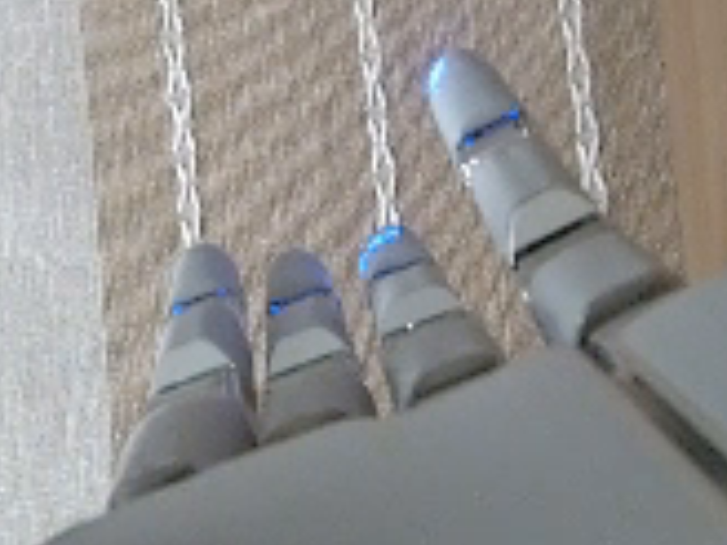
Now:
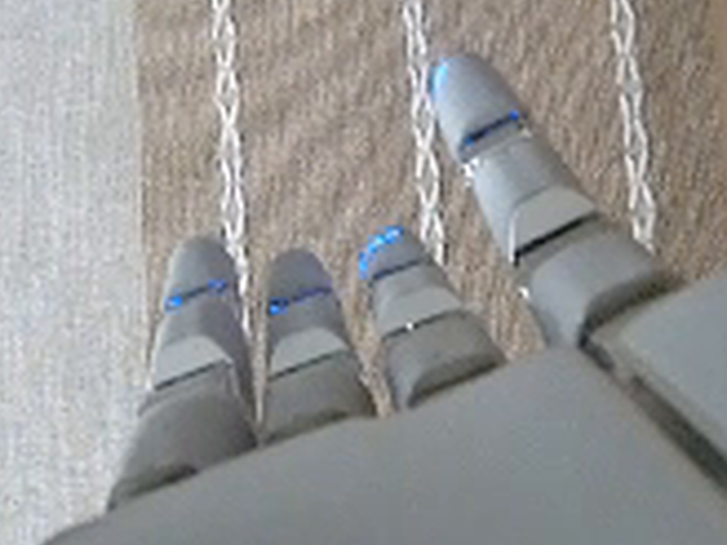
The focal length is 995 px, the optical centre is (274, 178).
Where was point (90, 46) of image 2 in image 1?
[37, 48]
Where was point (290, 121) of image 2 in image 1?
[243, 119]
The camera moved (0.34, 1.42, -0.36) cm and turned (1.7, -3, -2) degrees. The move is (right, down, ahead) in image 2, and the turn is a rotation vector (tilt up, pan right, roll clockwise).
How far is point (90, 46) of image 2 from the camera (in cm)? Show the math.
Match in image 1: (37, 48)
Lens distortion: small, but non-square pixels can throw off triangulation
Depth ≈ 55.5 cm
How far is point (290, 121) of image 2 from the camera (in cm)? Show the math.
Match in image 1: (243, 119)
Lens distortion: small
Corrected for the turn = (243, 119) rotated by (-1.7, 3, 2) degrees = (297, 148)
Disparity in y = 148 − 121 = 27 px
Pixels from centre = 148 − 178 = -30 px
Depth = (focal length × move down − pixels from centre × move ahead) ÷ disparity = (995 × 1.42 − (-30) × (-0.36)) ÷ 27 = (1412.9 − 10.8) ÷ 27 = 1402.1 ÷ 27 = 51.9 cm
